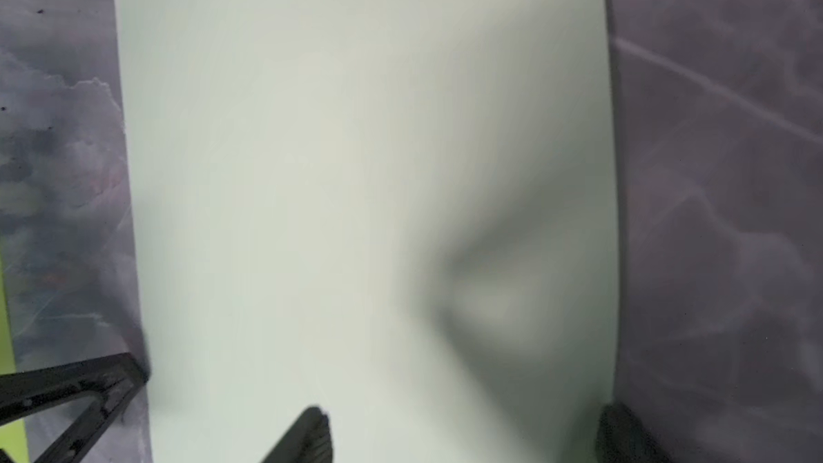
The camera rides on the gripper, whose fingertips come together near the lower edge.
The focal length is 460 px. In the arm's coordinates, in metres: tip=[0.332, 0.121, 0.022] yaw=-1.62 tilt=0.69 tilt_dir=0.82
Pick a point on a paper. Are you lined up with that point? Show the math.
Paper: pixel (363, 123)
Spot straight below the gripper: (492, 398)
Offset right in the picture ≈ -0.037 m
Offset up in the picture ≈ 0.060 m
Picture right, in the arm's axes = (cos(yaw), sin(yaw)) = (cos(-1.62), sin(-1.62)) = (-0.049, -0.999)
Picture up, in the arm's axes = (-sin(yaw), cos(yaw)) = (0.999, -0.049)
Move = offset right × picture right + offset up × picture up = -0.037 × (-0.049, -0.999) + 0.060 × (0.999, -0.049) = (0.062, 0.034) m
Goal = tip + move = (0.332, 0.121) + (0.062, 0.034) = (0.394, 0.155) m
Distance to move = √(0.062² + 0.034²) = 0.071 m
Lined up (within 0.02 m)? 0.071 ≥ 0.02, so no
